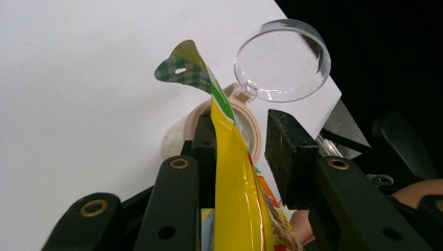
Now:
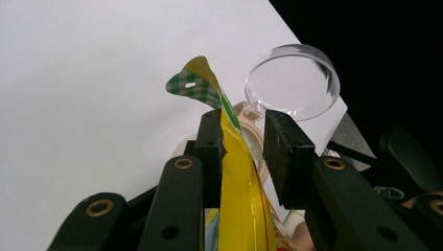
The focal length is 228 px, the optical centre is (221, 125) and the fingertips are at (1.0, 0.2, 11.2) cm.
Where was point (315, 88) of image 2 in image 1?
[305, 67]
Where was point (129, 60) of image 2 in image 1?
[116, 42]
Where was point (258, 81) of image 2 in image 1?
[247, 59]
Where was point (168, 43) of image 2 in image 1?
[157, 24]
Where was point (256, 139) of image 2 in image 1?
[247, 120]
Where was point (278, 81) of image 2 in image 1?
[268, 59]
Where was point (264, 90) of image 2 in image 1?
[254, 69]
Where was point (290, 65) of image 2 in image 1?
[280, 41]
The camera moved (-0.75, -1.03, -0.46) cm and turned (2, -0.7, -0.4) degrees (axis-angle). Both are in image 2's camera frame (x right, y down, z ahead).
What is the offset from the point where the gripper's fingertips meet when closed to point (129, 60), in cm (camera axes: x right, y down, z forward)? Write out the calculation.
In image 1: (116, 42)
Lens distortion: small
Without the rotation = (116, 42) rotated by (-2, 0.7, 0.4) degrees = (121, 51)
Shift in y = 51 - 60 = -9 px, too small to triangulate
Depth by eye ≈ 28.6 cm
Right of the camera ≈ -11.7 cm
Down from the camera ≈ -8.3 cm
Offset = (right, down, depth) - fingertips = (-11.7, -8.3, 28.6) - (1.0, 0.2, 11.2) = (-12.7, -8.5, 17.4) cm
Between the fingers? no
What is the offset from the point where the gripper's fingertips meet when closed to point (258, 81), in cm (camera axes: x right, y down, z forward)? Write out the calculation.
In image 1: (247, 59)
Lens distortion: small
Without the rotation = (247, 59) rotated by (-2, 0.7, 0.4) degrees = (250, 68)
Shift in y = 68 - 81 = -13 px
Pixels from centre = 68 - 125 = -57 px
Depth = (focal length · move down - pixels from centre · move ahead) / shift = (228 · (-1.03) - (-57) · (-0.46)) / (-13) = (-234.84 - 26.22) / (-13) = -261.06 / (-13) = 20.1 cm
Right of the camera = (x - centre x) · depth / focal length = (258 - 221) · 20.1 / 228 = 3.3 cm
Down from the camera = (y - centre y) · depth / focal length = (81 - 125) · 20.1 / 228 = -3.9 cm
Offset = (right, down, depth) - fingertips = (3.3, -3.9, 20.1) - (1.0, 0.2, 11.2) = (2.3, -4.1, 8.9) cm
Between the fingers? no
